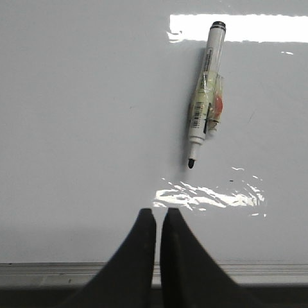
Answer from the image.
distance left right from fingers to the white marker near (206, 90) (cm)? Right by 4.3 cm.
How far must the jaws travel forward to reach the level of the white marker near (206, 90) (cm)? 17.7 cm.
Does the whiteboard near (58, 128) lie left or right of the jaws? Left.
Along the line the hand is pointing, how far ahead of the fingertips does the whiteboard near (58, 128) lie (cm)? 17.0 cm.
